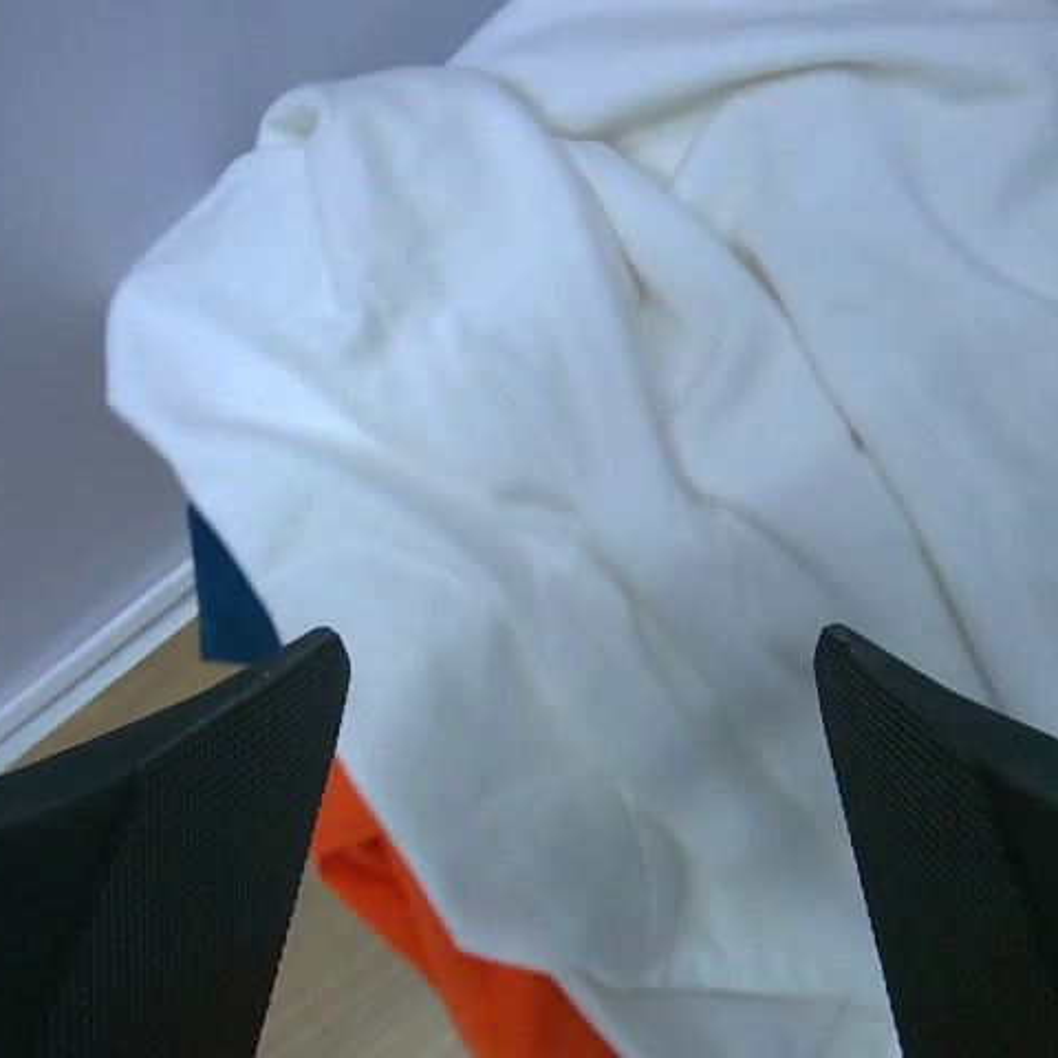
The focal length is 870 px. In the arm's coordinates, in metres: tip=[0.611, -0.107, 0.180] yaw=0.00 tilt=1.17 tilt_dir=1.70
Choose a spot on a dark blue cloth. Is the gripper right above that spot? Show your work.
Dark blue cloth: pixel (234, 622)
Going straight down, the gripper lands at: (638, 676)
Gap right in the image: about -0.101 m
Gap up in the image: about 0.017 m
Image right, in the arm's axes = (cos(yaw), sin(yaw)) = (cos(0.00), sin(0.00)) = (1.000, 0.000)
Image up, in the arm's axes = (-sin(yaw), cos(yaw)) = (0.000, 1.000)
Move = gap right * image right + gap up * image up = -0.101 * (1.000, 0.000) + 0.017 * (0.000, 1.000) = (-0.101, 0.017) m
Target = tip + move = (0.611, -0.107) + (-0.101, 0.017) = (0.510, -0.090) m
Length of the move = sqrt((-0.101)^2 + 0.017^2) = 0.102 m
Lined up (within 0.02 m)? 0.102 >= 0.02, so no
